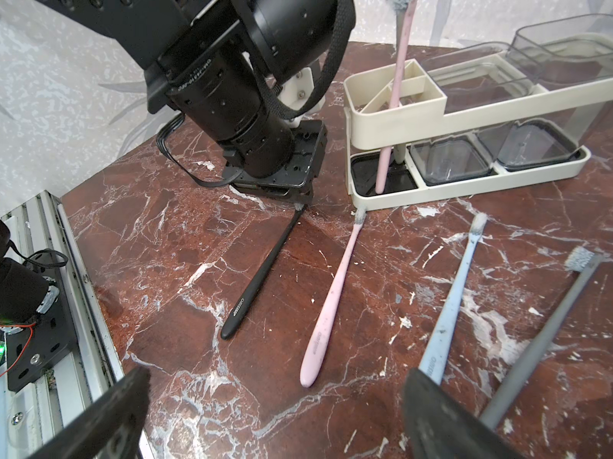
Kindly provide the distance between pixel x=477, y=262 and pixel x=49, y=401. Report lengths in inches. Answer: Close to 17.2 in.
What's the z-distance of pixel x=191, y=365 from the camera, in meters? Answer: I'd say 0.234 m.
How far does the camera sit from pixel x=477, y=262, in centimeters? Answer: The depth is 26.2 cm.
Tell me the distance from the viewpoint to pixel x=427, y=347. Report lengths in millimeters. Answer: Maybe 217 mm.
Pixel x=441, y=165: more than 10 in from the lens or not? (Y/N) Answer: Y
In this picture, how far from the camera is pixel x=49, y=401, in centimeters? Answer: 22.6 cm.
